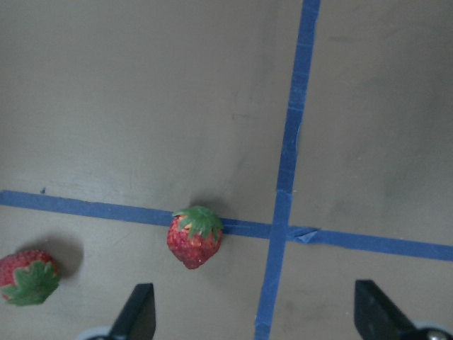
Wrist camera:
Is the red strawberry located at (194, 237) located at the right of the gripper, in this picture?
No.
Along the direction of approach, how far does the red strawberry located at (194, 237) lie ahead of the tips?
19 millimetres.
